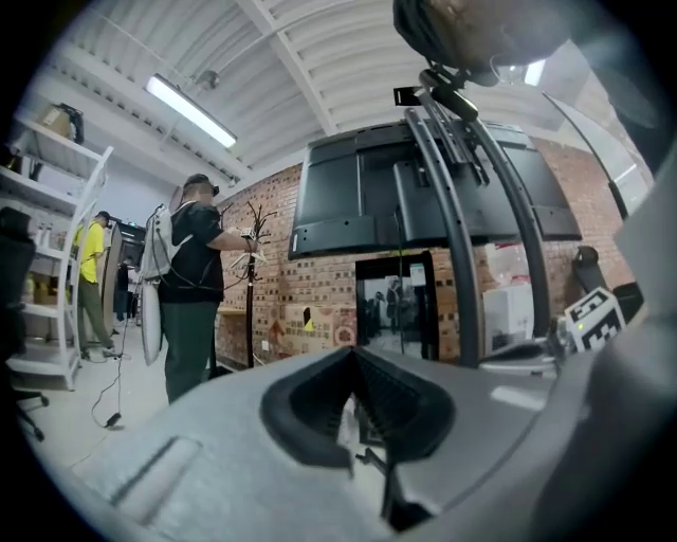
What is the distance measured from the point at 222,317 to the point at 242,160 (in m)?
2.167

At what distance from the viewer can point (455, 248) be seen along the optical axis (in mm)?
284

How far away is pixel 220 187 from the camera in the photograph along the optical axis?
193.0 cm

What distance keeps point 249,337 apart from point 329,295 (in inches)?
27.74

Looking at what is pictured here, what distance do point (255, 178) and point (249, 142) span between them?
0.488 metres

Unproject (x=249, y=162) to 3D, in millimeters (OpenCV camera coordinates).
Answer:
(-1373, -1614, 1870)

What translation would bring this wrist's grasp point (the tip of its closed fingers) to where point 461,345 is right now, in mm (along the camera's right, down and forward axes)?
(219, 87, 140)

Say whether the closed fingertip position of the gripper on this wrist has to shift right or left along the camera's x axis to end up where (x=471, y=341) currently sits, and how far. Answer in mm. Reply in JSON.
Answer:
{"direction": "right", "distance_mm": 230}

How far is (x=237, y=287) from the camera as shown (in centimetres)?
161.5

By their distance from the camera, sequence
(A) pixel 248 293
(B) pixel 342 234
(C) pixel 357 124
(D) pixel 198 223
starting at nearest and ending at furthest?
(B) pixel 342 234
(D) pixel 198 223
(A) pixel 248 293
(C) pixel 357 124

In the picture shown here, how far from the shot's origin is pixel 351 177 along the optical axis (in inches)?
20.95

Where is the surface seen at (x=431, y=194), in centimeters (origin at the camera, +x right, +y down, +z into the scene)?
(24.2, -21.5, 38.1)

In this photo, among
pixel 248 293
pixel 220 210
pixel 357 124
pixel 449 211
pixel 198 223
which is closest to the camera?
pixel 449 211

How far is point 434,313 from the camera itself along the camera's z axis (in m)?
0.622

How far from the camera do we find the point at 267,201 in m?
1.643

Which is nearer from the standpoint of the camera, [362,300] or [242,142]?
[362,300]

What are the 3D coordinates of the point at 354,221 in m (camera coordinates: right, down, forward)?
(0.034, -0.145, 0.443)

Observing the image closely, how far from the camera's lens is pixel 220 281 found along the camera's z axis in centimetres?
78.2

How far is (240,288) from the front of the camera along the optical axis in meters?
1.593

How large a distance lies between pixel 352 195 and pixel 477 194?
0.384 m

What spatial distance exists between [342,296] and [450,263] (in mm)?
794

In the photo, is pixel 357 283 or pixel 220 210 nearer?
pixel 357 283

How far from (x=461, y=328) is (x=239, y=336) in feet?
6.306

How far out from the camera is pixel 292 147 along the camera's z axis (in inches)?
68.10

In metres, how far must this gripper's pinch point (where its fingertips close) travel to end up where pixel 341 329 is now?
0.666

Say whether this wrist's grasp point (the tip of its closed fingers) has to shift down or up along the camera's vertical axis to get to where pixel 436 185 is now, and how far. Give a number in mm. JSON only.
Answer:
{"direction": "up", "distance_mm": 256}
